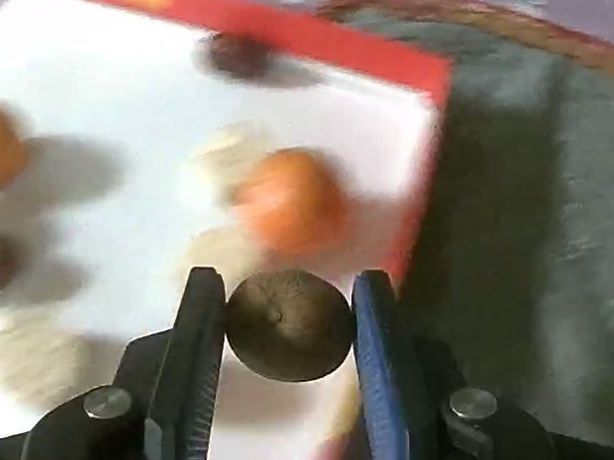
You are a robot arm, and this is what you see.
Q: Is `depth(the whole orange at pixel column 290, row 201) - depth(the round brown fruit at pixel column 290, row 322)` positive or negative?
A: positive
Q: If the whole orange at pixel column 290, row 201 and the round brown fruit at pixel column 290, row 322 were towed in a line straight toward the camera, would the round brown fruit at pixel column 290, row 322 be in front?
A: yes
